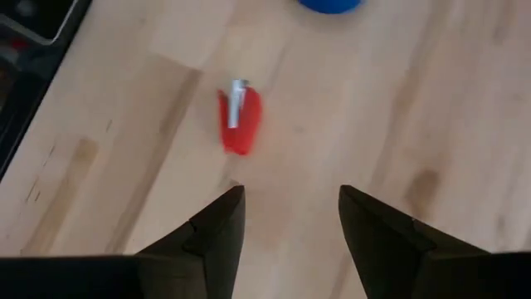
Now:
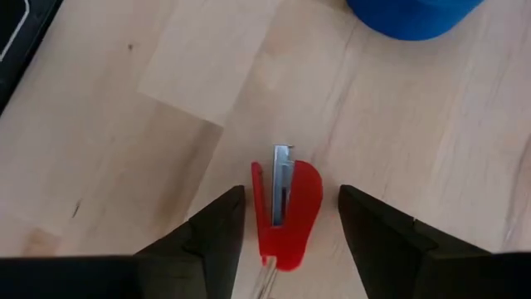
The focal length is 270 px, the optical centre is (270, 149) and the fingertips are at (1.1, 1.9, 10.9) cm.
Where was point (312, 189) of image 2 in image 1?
[257, 107]
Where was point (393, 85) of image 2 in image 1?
[319, 45]
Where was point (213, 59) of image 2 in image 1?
[197, 28]
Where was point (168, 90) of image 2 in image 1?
[167, 49]
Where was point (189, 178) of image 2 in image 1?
[180, 108]
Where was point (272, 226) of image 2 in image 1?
[230, 126]
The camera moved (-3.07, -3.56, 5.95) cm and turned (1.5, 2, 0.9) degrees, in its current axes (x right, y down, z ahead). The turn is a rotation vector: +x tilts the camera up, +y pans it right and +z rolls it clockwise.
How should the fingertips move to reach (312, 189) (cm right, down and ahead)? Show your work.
Match in image 1: (257, 107)
Lens distortion: small
Corrected for the turn = (257, 107) rotated by (-1.5, -2, -0.9) degrees = (247, 114)
Shift in y = 114 - 189 = -75 px
Pixels from centre = 114 - 149 = -35 px
Depth = (focal length * move down - pixels from centre * move ahead) / shift = (270 * (-3.56) - (-35) * 5.95) / (-75) = (-961.2 - (-208.25)) / (-75) = -752.95 / (-75) = 10.0 cm
Right of the camera = (x - centre x) * depth / focal length = (312 - 270) * 10.0 / 270 = 1.6 cm
Down from the camera = (y - centre y) * depth / focal length = (189 - 149) * 10.0 / 270 = 1.5 cm
Offset = (right, down, depth) - fingertips = (1.6, 1.5, 10.0) - (1.1, 1.9, 10.9) = (0.5, -0.4, -0.9) cm
Would closing now pinch that exact spot? yes
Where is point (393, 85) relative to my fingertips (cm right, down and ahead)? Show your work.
Match in image 1: (319, 45)
Lens distortion: small
Corrected for the turn = (319, 45) rotated by (-1.5, -2, -0.9) degrees = (307, 53)
Shift in x = 307 - 393 = -86 px
Pixels from centre = 307 - 270 = 37 px
Depth = (focal length * move right - pixels from centre * move ahead) / shift = (270 * (-3.07) - 37 * 5.95) / (-86) = (-828.9 - 220.15) / (-86) = -1049.05 / (-86) = 12.2 cm
Right of the camera = (x - centre x) * depth / focal length = (393 - 270) * 12.2 / 270 = 5.6 cm
Down from the camera = (y - centre y) * depth / focal length = (85 - 149) * 12.2 / 270 = -2.9 cm
Offset = (right, down, depth) - fingertips = (5.6, -2.9, 12.2) - (1.1, 1.9, 10.9) = (4.5, -4.8, 1.3) cm
Would closing now pinch that exact spot? no
